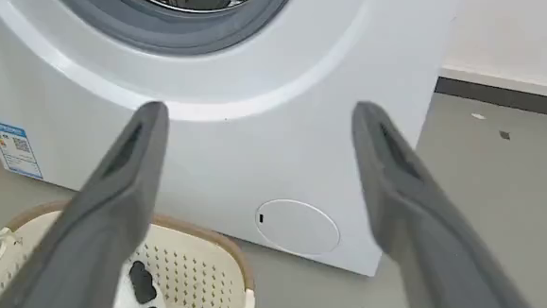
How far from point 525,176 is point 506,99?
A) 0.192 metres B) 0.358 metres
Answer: A
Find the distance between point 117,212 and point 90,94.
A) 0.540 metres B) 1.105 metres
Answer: A
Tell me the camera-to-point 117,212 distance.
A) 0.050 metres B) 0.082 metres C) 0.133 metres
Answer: B
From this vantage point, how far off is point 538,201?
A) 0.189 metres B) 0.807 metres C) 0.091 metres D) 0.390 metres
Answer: B
